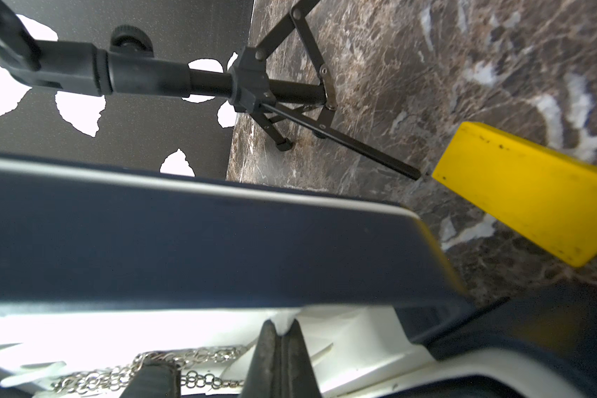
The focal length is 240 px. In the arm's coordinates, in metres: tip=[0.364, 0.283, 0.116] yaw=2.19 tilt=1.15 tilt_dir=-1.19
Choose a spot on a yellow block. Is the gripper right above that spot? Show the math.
Yellow block: at (547, 194)
Where the gripper would land: (440, 268)
Offset right in the picture ≈ 0.036 m
Offset up in the picture ≈ 0.050 m
Picture right, in the arm's axes = (cos(yaw), sin(yaw)) = (cos(2.19), sin(2.19)) = (-0.580, 0.814)
Picture up, in the arm's axes = (-sin(yaw), cos(yaw)) = (-0.814, -0.580)
Move = offset right × picture right + offset up × picture up = 0.036 × (-0.580, 0.814) + 0.050 × (-0.814, -0.580) = (-0.062, 0.000) m
Target = tip + move = (0.364, 0.283) + (-0.062, 0.000) = (0.302, 0.283) m
Length of the move = √((-0.062)² + 0.000²) = 0.062 m
Lined up (within 0.02 m)? 0.062 ≥ 0.02, so no
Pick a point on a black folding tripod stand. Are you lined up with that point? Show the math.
Black folding tripod stand: at (74, 67)
Where the gripper would land: (440, 268)
Offset right in the picture ≈ -0.076 m
Offset up in the picture ≈ 0.097 m
Picture right, in the arm's axes = (cos(yaw), sin(yaw)) = (cos(2.19), sin(2.19)) = (-0.580, 0.814)
Picture up, in the arm's axes = (-sin(yaw), cos(yaw)) = (-0.814, -0.580)
Move = offset right × picture right + offset up × picture up = -0.076 × (-0.580, 0.814) + 0.097 × (-0.814, -0.580) = (-0.035, -0.118) m
Target = tip + move = (0.364, 0.283) + (-0.035, -0.118) = (0.329, 0.165) m
Length of the move = √((-0.035)² + (-0.118)²) = 0.123 m
Lined up (within 0.02 m)? 0.123 ≥ 0.02, so no
